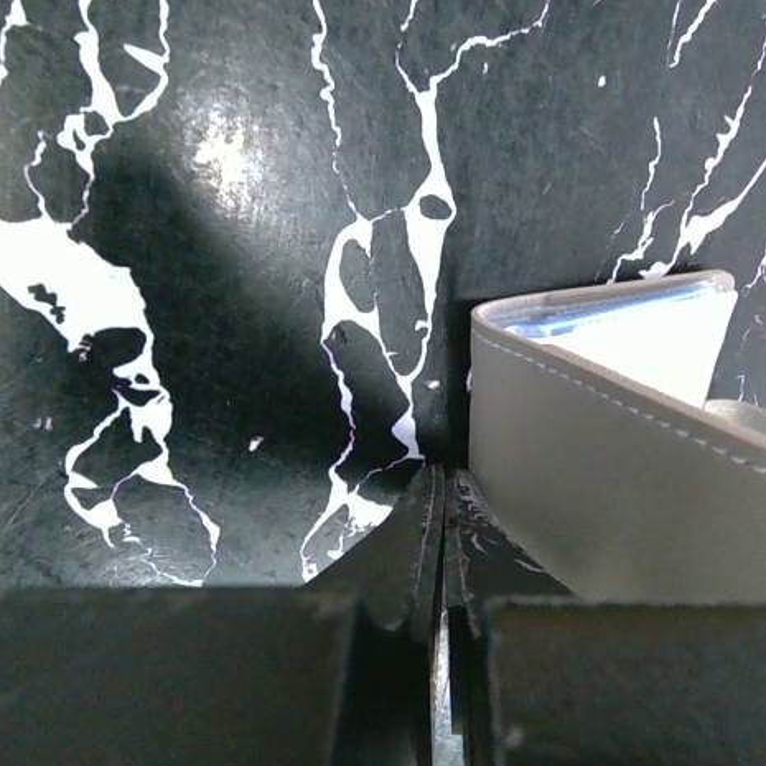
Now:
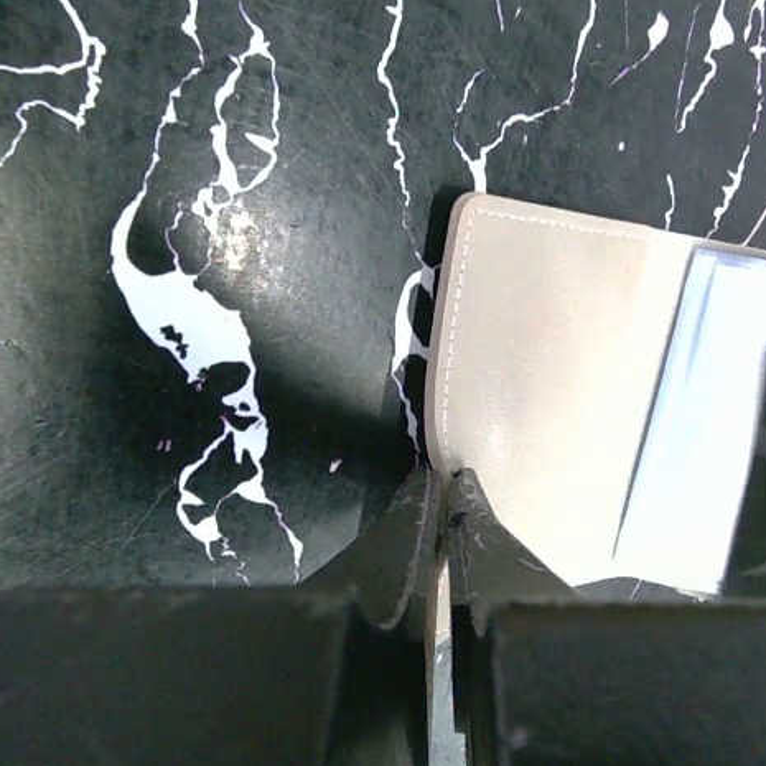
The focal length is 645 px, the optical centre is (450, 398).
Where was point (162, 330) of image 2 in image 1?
[29, 289]
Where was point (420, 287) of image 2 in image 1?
[355, 243]
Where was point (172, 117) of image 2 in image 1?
[20, 18]
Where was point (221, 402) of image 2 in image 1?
[112, 374]
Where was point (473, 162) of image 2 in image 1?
[421, 94]
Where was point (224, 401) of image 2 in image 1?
[116, 372]
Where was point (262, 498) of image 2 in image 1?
[169, 479]
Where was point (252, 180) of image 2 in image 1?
[137, 106]
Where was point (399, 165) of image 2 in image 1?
[327, 94]
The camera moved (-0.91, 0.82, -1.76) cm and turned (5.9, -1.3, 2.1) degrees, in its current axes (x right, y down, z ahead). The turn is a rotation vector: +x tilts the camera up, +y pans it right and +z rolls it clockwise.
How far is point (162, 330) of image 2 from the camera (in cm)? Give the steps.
In image 1: (29, 289)
Lens distortion: small
Without the rotation = (29, 289) rotated by (-5.9, 1.3, -2.1) degrees = (51, 372)
Disparity in x = 51 - 162 = -111 px
Pixels from centre = 51 - 450 = -399 px
Depth = (focal length · move right - pixels from centre · move ahead) / disparity = (645 · (-0.91) - (-399) · (-1.76)) / (-111) = (-586.95 - 702.24) / (-111) = -1289.19 / (-111) = 11.6 cm
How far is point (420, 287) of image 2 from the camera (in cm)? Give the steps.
In image 1: (355, 243)
Lens distortion: small
Without the rotation = (355, 243) rotated by (-5.9, 1.3, -2.1) degrees = (367, 315)
Disparity in x = 367 - 420 = -53 px
Pixels from centre = 367 - 450 = -83 px
Depth = (focal length · move right - pixels from centre · move ahead) / disparity = (645 · (-0.91) - (-83) · (-1.76)) / (-53) = (-586.95 - 146.08) / (-53) = -733.03 / (-53) = 13.8 cm
